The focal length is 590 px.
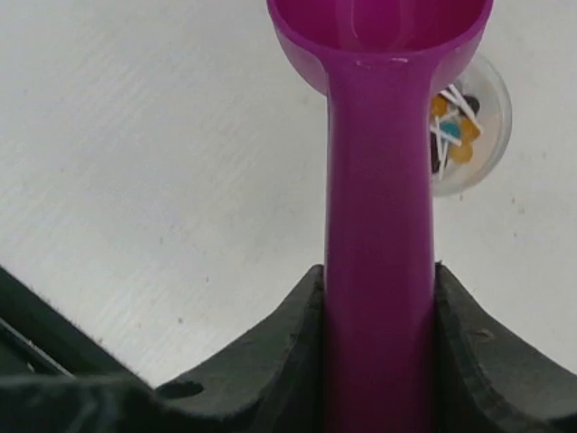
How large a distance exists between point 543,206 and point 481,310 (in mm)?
291

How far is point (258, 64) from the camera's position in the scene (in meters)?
0.36

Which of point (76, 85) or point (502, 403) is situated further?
point (76, 85)

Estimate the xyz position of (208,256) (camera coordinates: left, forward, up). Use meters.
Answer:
(0.047, 0.368, -0.024)

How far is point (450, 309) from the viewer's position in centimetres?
10.8

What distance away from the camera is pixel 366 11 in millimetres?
165

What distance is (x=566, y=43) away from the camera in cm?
35.6

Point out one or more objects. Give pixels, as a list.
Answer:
- small clear jar (474, 127)

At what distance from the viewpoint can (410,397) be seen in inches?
4.33

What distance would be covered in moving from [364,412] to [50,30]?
321 mm

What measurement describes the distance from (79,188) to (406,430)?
298 millimetres

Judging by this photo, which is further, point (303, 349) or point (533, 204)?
point (533, 204)

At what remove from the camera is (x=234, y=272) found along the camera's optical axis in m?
0.37

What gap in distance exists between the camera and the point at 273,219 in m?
0.37

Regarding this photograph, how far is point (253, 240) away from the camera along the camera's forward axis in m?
0.37

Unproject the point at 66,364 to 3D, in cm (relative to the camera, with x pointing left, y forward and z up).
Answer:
(13.0, 37.5, -8.8)

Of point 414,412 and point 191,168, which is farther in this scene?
point 191,168

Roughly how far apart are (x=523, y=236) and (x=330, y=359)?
11.47 inches
